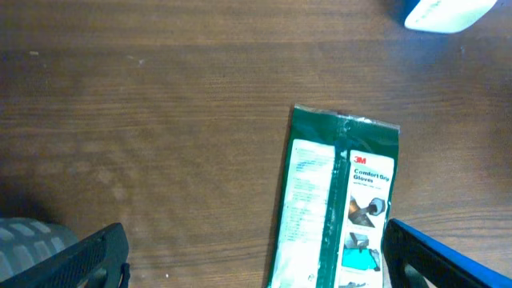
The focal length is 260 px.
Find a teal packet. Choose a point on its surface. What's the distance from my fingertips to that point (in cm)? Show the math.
Where the fingertips would meet: pixel (254, 236), depth ≈ 9.5 cm
Teal packet: pixel (342, 151), depth ≈ 31.6 cm
Ahead = object depth − fingertip depth = 31.6 − 9.5 = 22.1 cm
Right of the fingertips ≈ 10.5 cm
Down from the fingertips ≈ -2.5 cm
Straight-line distance = √(ahead² + right² + down²) = √(22.1² + 10.5² + (-2.5)²) = 24.6 cm
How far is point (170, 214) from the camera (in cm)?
30.1
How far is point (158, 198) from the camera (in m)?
0.30
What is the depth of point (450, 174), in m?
0.34
